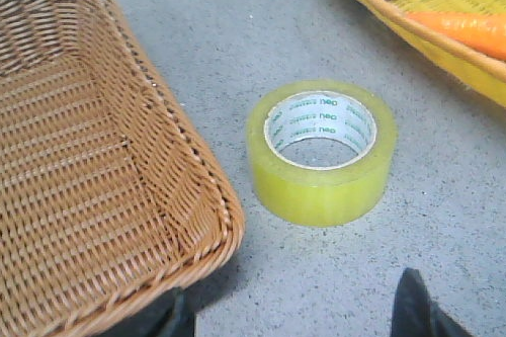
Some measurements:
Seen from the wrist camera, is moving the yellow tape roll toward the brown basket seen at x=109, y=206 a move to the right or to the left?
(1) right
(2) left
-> 2
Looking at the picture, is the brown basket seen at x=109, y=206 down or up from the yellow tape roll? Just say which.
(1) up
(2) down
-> 2
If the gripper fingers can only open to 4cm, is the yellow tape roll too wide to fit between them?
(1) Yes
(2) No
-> 1
